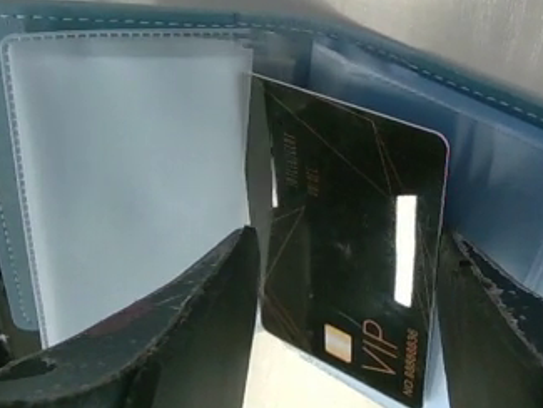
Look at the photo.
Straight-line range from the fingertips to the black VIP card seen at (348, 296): 2.1 cm.
